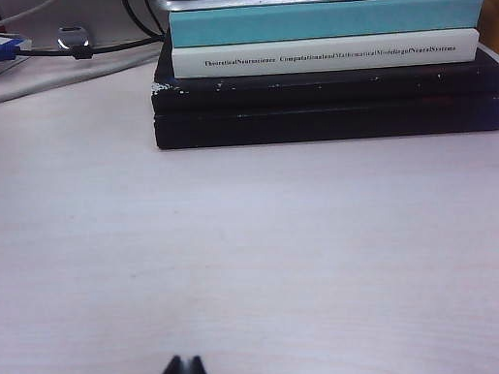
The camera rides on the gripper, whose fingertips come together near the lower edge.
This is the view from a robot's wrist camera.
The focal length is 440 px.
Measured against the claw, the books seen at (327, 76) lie right.
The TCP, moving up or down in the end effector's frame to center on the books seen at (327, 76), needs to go 3 centimeters down.
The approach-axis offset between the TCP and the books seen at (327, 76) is 30 centimeters.
